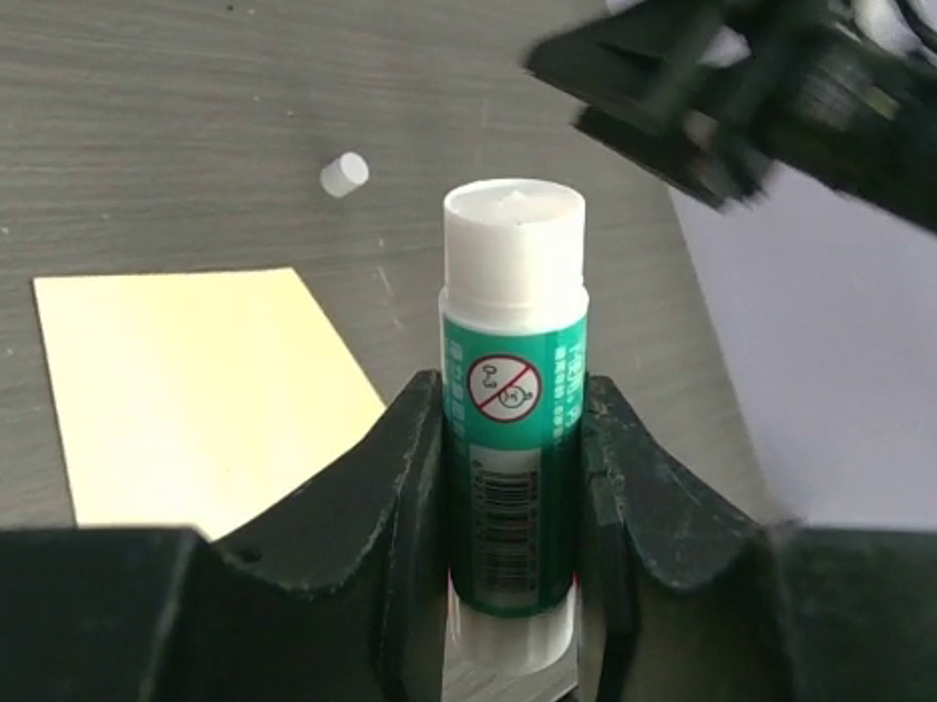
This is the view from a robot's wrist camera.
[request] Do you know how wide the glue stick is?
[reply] 0.017 m
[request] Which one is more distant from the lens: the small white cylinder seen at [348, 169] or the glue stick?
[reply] the small white cylinder
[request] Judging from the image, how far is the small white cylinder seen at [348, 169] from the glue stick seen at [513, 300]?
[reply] 0.409 m
